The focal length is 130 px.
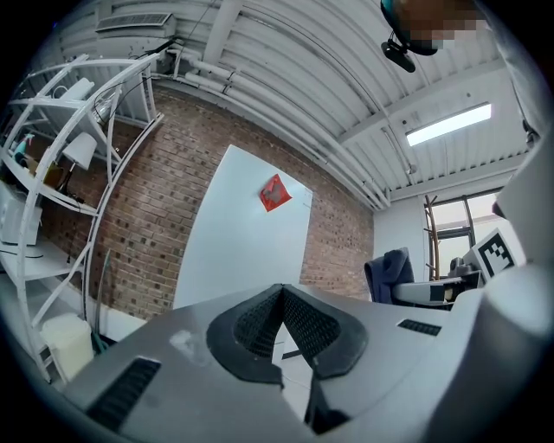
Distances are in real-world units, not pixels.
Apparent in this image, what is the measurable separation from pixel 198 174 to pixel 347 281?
7.767 feet

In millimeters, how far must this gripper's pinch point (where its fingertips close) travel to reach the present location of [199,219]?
427

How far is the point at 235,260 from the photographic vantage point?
46.4 centimetres

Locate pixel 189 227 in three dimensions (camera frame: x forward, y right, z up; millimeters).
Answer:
(891, -701, -49)

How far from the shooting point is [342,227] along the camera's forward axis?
1916 mm

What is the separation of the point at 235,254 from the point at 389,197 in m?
3.230

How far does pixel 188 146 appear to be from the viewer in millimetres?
941

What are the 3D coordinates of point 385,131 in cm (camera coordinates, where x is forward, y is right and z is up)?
(130.3, 144.6, 123.7)

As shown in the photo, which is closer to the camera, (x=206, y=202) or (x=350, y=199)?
(x=206, y=202)

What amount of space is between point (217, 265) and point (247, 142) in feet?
4.313

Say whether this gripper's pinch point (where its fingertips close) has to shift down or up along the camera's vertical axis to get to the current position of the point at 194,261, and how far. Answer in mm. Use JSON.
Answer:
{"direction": "down", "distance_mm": 85}

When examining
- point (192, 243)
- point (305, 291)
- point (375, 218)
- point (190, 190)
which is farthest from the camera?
point (375, 218)

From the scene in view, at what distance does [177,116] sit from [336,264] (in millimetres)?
2586

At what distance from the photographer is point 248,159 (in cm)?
55.1

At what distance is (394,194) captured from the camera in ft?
7.604

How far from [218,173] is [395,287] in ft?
1.969

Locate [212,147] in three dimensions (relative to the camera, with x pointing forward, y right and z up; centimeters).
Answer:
(106.2, -63.8, 69.0)

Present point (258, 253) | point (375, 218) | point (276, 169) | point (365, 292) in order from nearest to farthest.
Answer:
point (258, 253), point (276, 169), point (365, 292), point (375, 218)

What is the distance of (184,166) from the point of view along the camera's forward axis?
0.918m

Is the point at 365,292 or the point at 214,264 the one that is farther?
the point at 365,292

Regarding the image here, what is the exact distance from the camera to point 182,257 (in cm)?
82.9

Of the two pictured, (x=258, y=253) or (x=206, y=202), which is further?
(x=258, y=253)

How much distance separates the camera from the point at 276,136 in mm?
1507

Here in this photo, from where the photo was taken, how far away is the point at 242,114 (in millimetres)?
1269

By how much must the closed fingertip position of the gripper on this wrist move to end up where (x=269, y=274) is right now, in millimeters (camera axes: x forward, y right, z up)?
(422, -54, -176)

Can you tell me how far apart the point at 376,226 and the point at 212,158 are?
3.288 m

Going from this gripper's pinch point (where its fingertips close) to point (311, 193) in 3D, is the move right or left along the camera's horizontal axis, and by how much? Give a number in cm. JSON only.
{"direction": "right", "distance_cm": 17.3}
